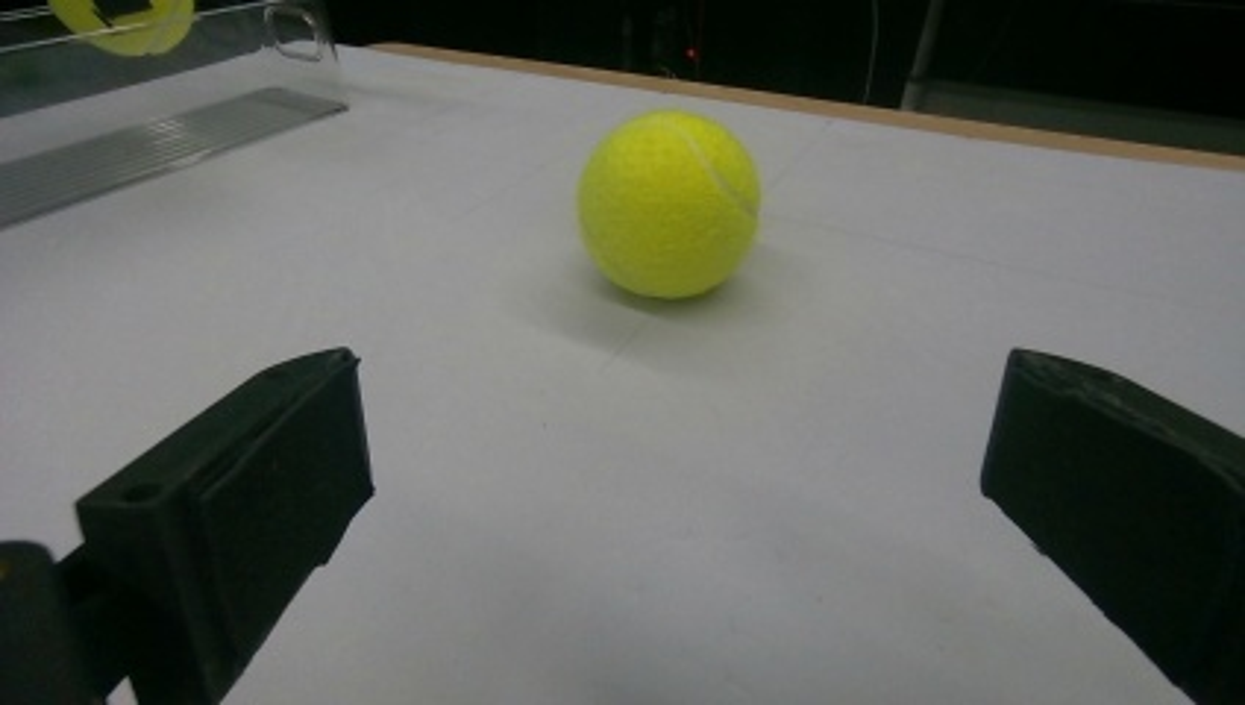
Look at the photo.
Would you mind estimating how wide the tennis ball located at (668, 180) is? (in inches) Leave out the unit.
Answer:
2.3
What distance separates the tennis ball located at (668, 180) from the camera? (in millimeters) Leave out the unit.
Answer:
202
